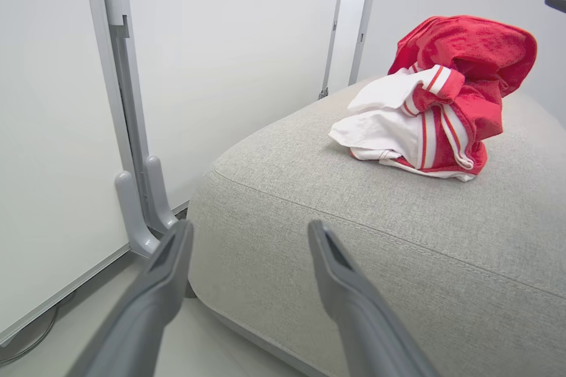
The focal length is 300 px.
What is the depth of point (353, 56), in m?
1.369
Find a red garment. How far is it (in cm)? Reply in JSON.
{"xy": [476, 46], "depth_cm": 32.1}
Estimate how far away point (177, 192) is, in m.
0.758
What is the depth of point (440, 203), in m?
0.308
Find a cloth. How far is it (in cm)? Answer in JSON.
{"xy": [419, 125], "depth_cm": 32.8}
